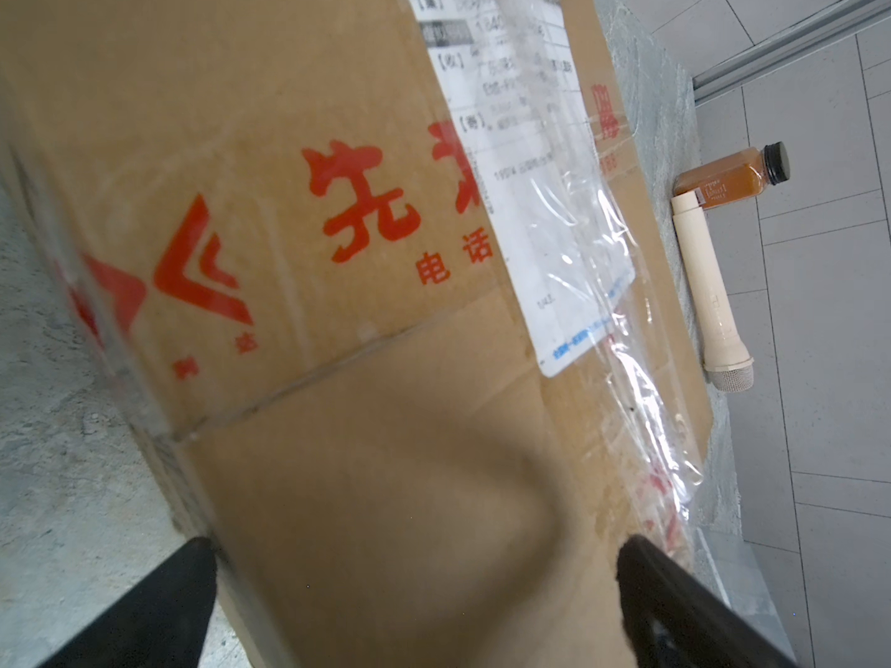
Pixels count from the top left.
lateral move to align with the box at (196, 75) - Left by 4 centimetres
claw tip to the white label distance - 12 centimetres
axial distance tip to the box - 2 centimetres
